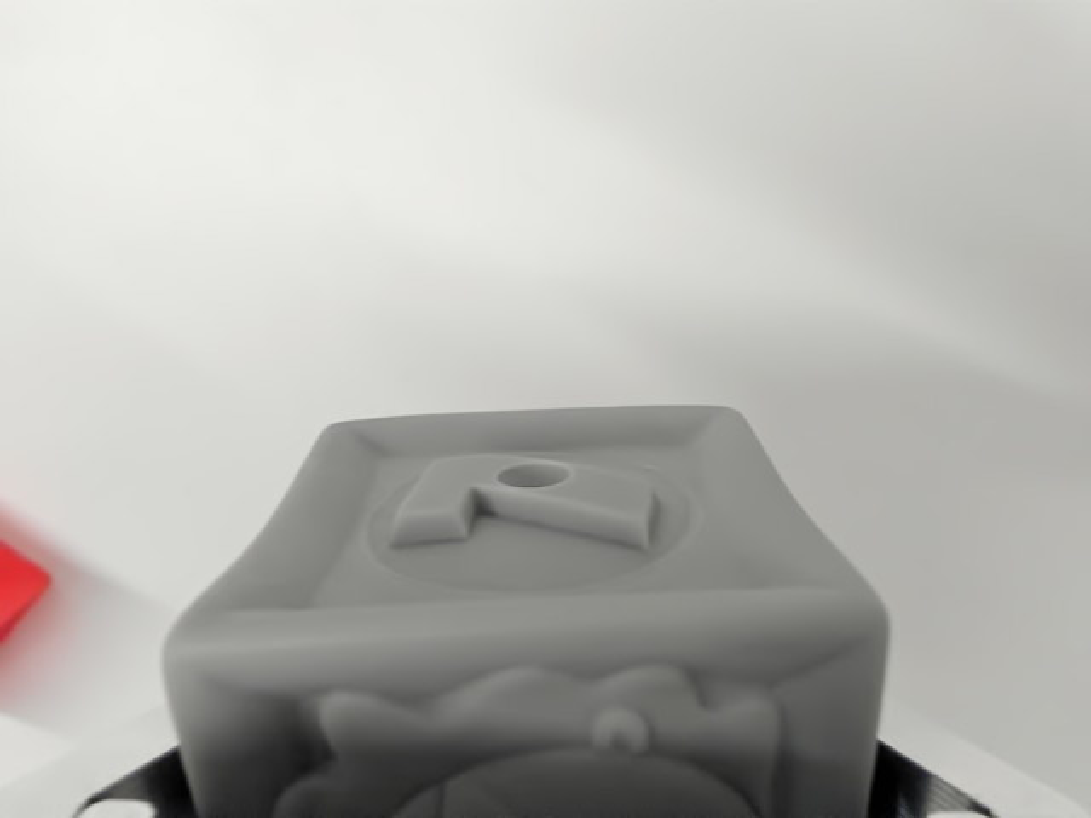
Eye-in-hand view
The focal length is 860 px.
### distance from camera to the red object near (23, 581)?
Roughly 23.1 cm.

